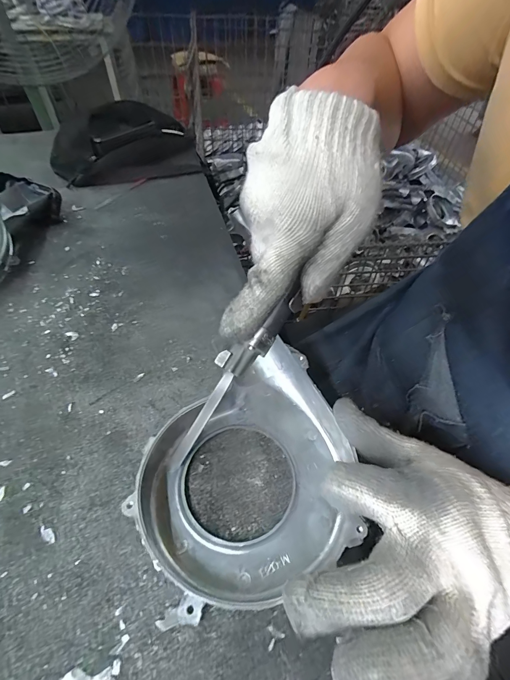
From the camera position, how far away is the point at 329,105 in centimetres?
18.9

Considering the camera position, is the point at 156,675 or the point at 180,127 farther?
the point at 180,127

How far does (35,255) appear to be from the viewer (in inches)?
16.70

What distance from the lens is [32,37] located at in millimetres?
1845

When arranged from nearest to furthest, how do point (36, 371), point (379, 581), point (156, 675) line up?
point (379, 581) → point (156, 675) → point (36, 371)

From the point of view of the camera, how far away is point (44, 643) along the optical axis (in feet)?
0.60

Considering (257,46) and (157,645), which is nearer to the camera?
(157,645)

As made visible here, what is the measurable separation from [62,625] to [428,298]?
1.330ft

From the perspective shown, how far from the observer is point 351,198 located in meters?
0.20

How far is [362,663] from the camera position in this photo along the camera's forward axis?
0.455 ft

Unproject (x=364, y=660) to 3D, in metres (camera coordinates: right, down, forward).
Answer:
(0.048, 0.139, 0.140)

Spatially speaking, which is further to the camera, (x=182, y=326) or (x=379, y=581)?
(x=182, y=326)

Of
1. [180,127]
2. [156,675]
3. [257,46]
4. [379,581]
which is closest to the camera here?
[379,581]

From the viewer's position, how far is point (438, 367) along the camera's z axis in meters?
0.30

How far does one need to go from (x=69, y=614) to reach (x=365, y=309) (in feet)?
1.32

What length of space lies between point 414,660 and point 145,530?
0.15 meters

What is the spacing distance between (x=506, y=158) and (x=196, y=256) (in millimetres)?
338

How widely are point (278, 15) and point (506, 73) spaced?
1881 mm

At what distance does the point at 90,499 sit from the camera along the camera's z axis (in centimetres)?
23.4

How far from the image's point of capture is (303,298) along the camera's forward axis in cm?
24.0

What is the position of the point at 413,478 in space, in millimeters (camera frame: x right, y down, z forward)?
(94, 83, 191)

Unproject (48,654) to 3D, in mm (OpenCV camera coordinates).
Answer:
(-117, 178, 181)

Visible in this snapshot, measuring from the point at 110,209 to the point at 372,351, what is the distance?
0.44 metres
